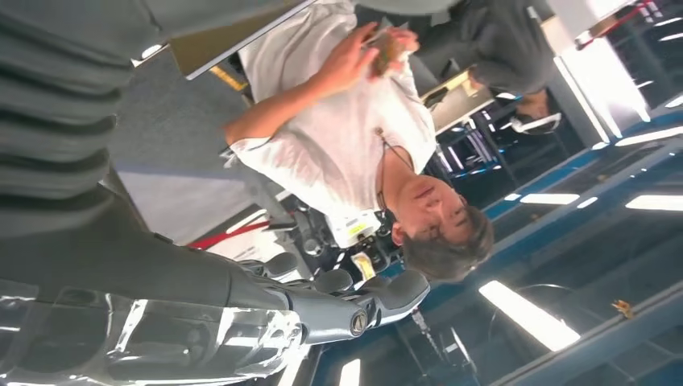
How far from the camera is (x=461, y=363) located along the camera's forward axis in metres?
1.918

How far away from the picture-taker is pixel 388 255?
2.201m

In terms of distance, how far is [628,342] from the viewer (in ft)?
6.237

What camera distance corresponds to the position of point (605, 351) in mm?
1930

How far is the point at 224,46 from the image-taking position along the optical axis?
0.826 feet

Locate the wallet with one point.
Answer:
[387, 49]
